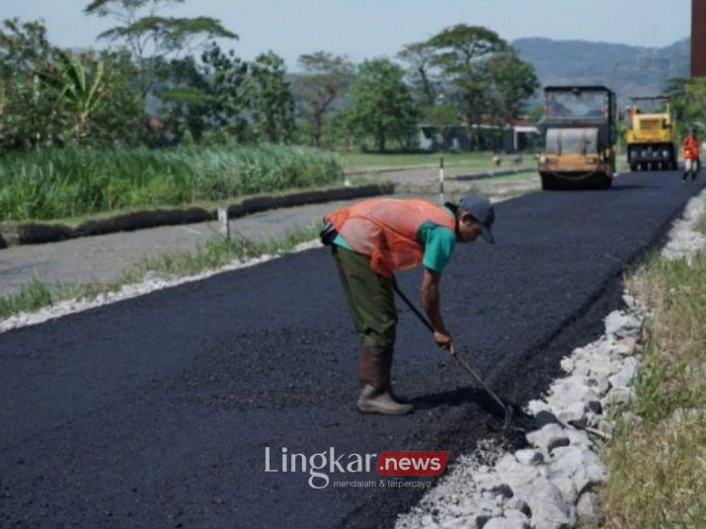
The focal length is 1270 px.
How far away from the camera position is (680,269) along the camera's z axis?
1212 centimetres

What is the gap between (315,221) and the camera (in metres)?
21.0

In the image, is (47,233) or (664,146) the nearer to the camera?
(47,233)

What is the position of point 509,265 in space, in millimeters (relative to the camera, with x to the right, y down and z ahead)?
(1724, 16, 13978)

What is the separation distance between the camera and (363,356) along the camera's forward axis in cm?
695

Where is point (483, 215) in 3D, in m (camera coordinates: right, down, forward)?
(0.68, -0.25, 6.56)

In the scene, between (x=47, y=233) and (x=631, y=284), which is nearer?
(x=631, y=284)

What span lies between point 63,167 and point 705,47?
15431mm

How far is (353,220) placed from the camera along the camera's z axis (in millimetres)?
6777

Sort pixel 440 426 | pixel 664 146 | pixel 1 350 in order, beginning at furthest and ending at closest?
pixel 664 146 → pixel 1 350 → pixel 440 426

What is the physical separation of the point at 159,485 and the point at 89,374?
2593 millimetres

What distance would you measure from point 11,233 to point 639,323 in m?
11.5

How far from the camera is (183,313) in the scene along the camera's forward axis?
10.7m

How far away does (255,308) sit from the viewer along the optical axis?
10941 mm

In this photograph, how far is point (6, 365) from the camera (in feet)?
28.1

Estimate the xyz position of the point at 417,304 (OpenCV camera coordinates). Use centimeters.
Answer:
(56, 35, 1095)

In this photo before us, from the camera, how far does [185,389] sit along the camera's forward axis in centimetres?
772

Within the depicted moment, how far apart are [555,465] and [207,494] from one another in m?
1.77

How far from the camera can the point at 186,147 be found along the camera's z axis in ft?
101

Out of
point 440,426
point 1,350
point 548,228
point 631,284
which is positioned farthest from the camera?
point 548,228

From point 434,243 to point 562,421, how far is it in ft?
4.58

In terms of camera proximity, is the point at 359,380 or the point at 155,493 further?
the point at 359,380

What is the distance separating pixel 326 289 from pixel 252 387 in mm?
4330
